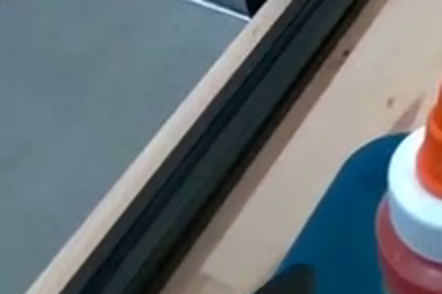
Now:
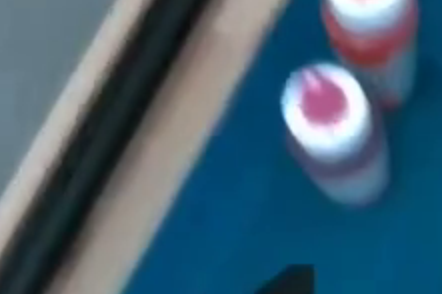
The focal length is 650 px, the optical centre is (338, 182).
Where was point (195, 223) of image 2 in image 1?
out of view
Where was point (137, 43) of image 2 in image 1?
[93, 278]
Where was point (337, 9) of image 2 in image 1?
[414, 212]
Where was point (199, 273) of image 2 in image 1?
out of view
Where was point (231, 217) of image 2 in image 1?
out of view
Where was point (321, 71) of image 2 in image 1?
out of view
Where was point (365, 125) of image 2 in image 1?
out of view
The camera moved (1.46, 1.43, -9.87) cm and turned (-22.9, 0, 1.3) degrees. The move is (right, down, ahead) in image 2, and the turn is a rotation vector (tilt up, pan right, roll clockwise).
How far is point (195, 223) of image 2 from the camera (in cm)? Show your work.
In image 1: out of view, so can't triangulate
Estimated depth ≈ 26.4 cm
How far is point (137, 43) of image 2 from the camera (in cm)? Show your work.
In image 1: (93, 278)
Lens distortion: small
With the camera's turn undone = (93, 278) rotated by (22.9, 0, -1.3) degrees = (87, 20)
Disparity in x = 87 - 137 = -50 px
Pixels from centre = 87 - 338 = -251 px
Depth = (focal length × move right - pixels from centre × move ahead) / disparity = (650 × 1.46 - (-251) × (-9.87)) / (-50) = (949 - 2477.37) / (-50) = -1528.37 / (-50) = 30.6 cm
